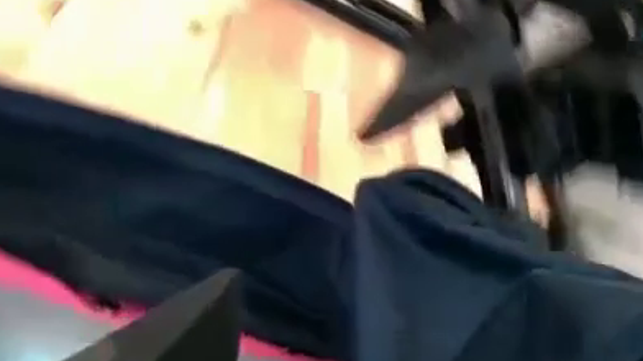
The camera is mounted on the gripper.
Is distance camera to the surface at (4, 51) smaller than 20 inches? yes
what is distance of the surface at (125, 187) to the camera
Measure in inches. 12.7
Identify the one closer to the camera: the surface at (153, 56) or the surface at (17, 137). surface at (17, 137)
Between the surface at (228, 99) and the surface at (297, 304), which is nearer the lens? surface at (297, 304)
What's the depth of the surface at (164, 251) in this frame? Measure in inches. 12.7
